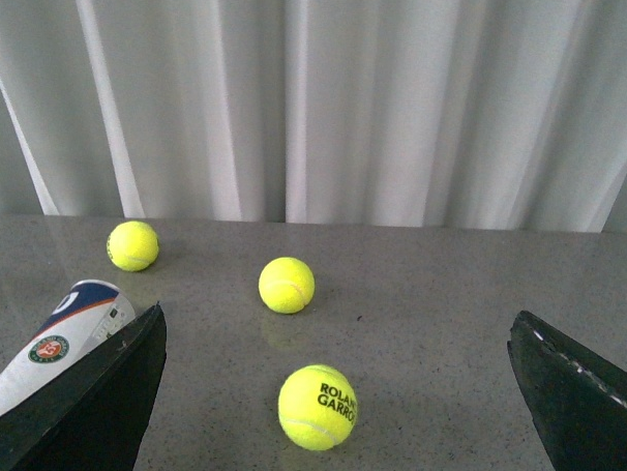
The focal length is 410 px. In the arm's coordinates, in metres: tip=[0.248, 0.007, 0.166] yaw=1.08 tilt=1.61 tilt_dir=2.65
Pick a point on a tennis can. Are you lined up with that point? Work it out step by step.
Tennis can: at (53, 352)
Going straight down, the gripper lands: below the picture
Offset right in the picture ≈ -0.230 m
Offset up in the picture ≈ 0.187 m
Picture right, in the arm's axes = (cos(yaw), sin(yaw)) = (cos(1.08), sin(1.08)) = (0.471, 0.882)
Picture up, in the arm's axes = (-sin(yaw), cos(yaw)) = (-0.882, 0.471)
Move = offset right × picture right + offset up × picture up = -0.230 × (0.471, 0.882) + 0.187 × (-0.882, 0.471) = (-0.273, -0.115) m
Target = tip + move = (0.248, 0.007) + (-0.273, -0.115) = (-0.025, -0.108) m
Length of the move = √((-0.273)² + (-0.115)²) = 0.296 m
Lined up (within 0.02 m)? 0.296 ≥ 0.02, so no
